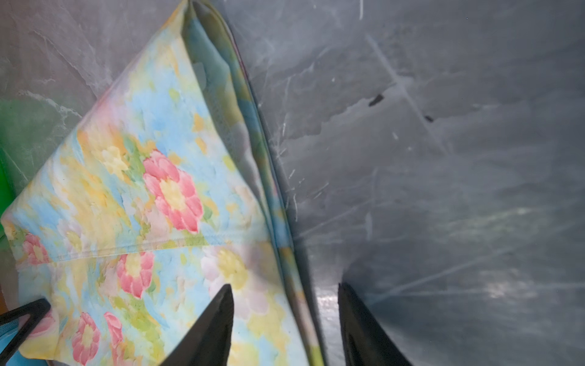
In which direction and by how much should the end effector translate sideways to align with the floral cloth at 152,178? left by 88 mm
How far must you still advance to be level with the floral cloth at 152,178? 56 mm
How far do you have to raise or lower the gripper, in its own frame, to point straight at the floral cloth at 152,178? up by 29 mm
